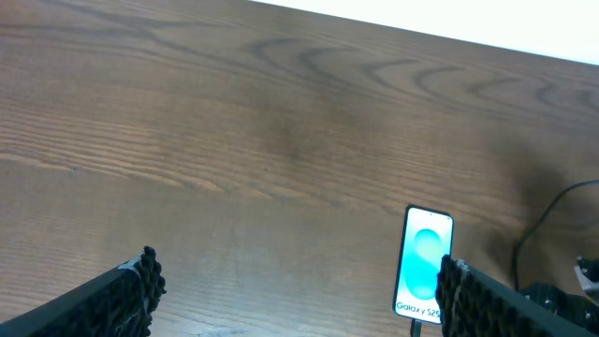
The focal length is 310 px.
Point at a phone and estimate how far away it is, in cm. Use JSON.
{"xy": [427, 238], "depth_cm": 45.7}
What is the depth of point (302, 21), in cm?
54.9
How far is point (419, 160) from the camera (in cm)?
50.0
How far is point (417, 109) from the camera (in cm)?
52.6
